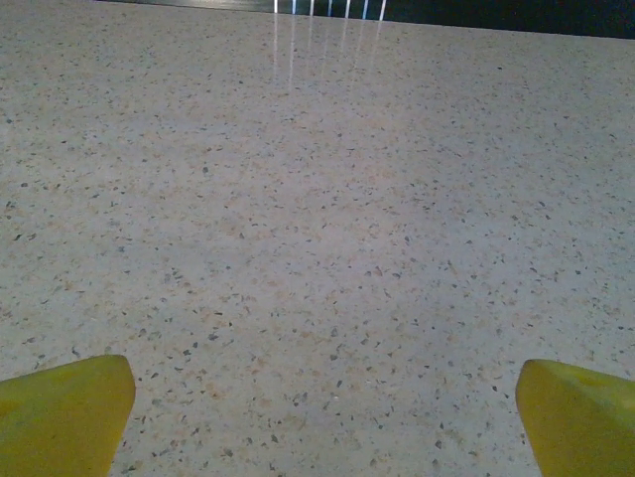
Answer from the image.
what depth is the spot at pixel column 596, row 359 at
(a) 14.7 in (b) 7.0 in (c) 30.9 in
b
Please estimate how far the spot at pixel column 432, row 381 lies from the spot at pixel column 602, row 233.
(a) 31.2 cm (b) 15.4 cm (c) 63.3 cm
b
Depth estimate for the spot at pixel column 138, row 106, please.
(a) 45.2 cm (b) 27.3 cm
b
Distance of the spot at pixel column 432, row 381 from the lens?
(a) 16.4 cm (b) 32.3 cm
a
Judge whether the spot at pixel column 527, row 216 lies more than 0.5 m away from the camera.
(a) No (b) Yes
a
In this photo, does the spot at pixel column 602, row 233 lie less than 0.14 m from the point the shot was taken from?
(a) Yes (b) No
b
